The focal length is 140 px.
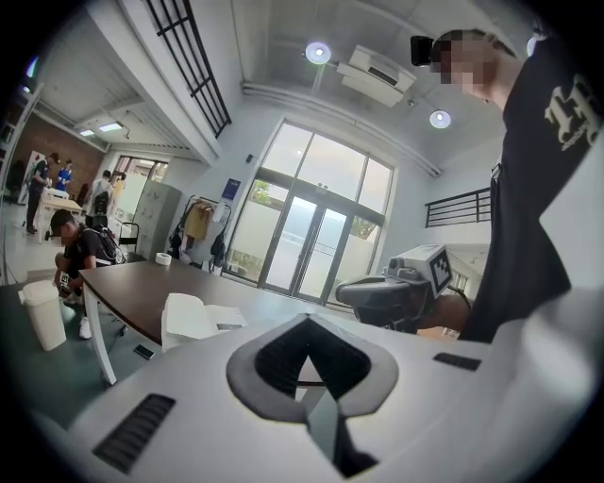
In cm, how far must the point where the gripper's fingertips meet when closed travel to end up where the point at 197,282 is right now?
98.5

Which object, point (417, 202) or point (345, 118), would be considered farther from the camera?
point (417, 202)

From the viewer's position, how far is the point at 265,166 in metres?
3.267

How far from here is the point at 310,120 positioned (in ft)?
10.327

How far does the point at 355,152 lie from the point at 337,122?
99.9 centimetres

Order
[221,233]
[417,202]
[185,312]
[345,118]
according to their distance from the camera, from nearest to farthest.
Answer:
[185,312] → [221,233] → [345,118] → [417,202]

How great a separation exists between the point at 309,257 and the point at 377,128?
3814 mm

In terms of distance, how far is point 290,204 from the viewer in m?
3.328

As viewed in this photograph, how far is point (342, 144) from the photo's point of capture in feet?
11.689

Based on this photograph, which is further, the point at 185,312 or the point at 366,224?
the point at 366,224

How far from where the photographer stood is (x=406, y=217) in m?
3.420

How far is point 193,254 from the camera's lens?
2.652m

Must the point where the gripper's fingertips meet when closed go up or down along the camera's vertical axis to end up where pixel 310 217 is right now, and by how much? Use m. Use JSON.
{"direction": "up", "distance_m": 0.696}

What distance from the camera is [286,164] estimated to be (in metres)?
3.338

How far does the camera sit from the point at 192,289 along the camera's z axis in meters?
0.672

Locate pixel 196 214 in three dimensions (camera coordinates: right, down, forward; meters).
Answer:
(-2.144, -0.581, 2.385)

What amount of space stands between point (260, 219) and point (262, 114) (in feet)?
9.526

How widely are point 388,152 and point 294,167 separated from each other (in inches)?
109.75

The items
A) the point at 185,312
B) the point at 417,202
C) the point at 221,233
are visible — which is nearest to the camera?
the point at 185,312

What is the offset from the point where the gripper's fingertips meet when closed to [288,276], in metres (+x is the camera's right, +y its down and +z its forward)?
(-0.416, 0.729, 3.200)

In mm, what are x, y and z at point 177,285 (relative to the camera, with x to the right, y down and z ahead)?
(-716, 233, 626)

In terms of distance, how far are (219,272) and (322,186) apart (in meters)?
3.147

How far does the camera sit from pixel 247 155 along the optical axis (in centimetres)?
289.8

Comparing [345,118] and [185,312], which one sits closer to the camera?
[185,312]

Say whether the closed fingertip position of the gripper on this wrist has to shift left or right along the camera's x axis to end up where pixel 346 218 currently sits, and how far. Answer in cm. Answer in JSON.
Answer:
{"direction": "right", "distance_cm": 103.7}

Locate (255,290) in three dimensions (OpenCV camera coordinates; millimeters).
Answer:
(-396, 365, 1060)

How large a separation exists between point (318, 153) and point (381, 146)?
1.896 meters
